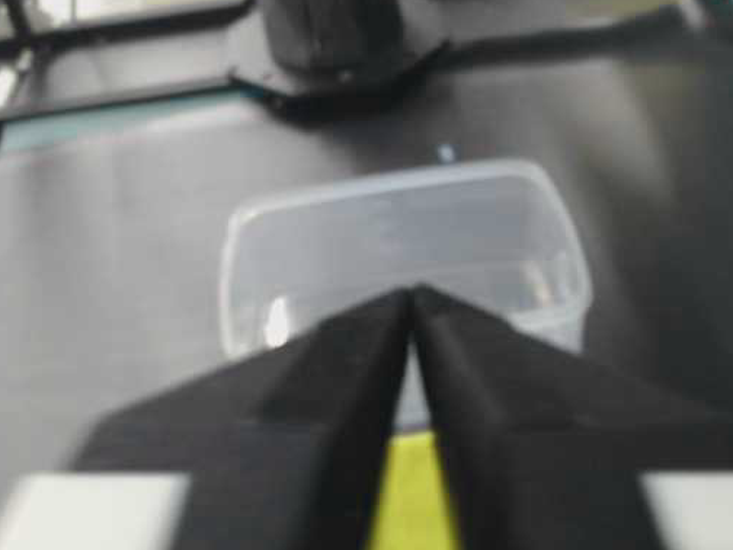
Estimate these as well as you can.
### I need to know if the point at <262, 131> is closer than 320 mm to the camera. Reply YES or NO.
NO

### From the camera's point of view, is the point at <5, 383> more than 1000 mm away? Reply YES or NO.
NO

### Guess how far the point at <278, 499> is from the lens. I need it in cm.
About 7.9 cm

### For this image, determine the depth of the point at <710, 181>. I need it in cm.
About 63.5 cm

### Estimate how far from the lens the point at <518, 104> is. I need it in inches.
About 28.9 in

